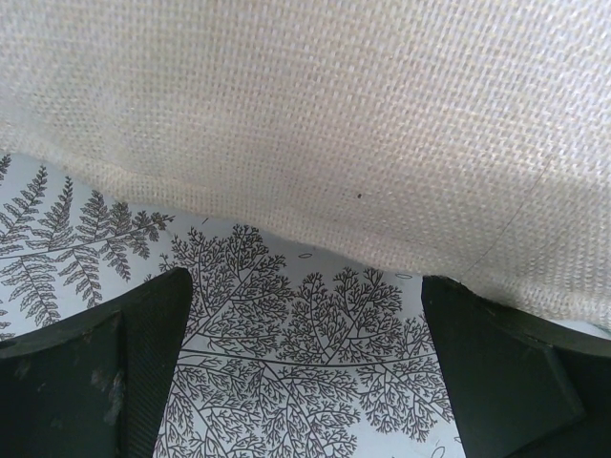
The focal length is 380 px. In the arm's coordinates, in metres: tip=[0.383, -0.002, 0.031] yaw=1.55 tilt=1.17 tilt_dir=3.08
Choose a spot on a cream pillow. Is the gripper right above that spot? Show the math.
Cream pillow: pixel (334, 123)
Spot straight below the gripper: (304, 276)
Offset right in the image ~ -0.001 m
Offset up in the image ~ 0.015 m
Image right, in the arm's axes = (cos(yaw), sin(yaw)) = (cos(1.55), sin(1.55)) = (0.021, 1.000)
Image up, in the arm's axes = (-sin(yaw), cos(yaw)) = (-1.000, 0.021)
Move = offset right * image right + offset up * image up = -0.001 * (0.021, 1.000) + 0.015 * (-1.000, 0.021) = (-0.015, -0.001) m
Target = tip + move = (0.383, -0.002) + (-0.015, -0.001) = (0.368, -0.003) m
Distance to move = sqrt((-0.015)**2 + (-0.001)**2) = 0.015 m
Lined up (within 0.02 m)? 0.015 < 0.02, so yes
